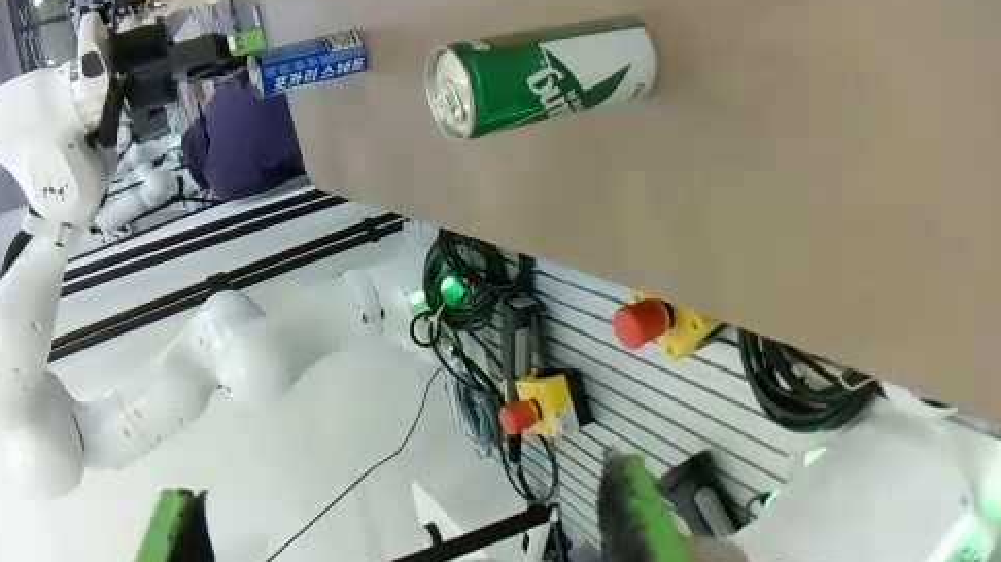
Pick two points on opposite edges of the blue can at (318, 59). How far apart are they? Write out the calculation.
Real span ~ 12.8 cm
Edges: (257, 76), (365, 47)
Span in the image = sqrt((365 - 257)**2 + (76 - 47)**2) = 112 px
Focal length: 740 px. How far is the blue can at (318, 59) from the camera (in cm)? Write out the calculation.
Depth = focal length * real span / span in the image = 740 * 12.8 / 112 = 84.6 cm
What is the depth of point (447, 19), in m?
0.636
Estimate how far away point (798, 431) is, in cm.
52.7
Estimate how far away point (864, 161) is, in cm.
30.8
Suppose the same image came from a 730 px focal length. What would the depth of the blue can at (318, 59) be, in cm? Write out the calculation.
Depth = focal length * real span / span in the image = 730 * 12.8 / 112 = 83.4 cm
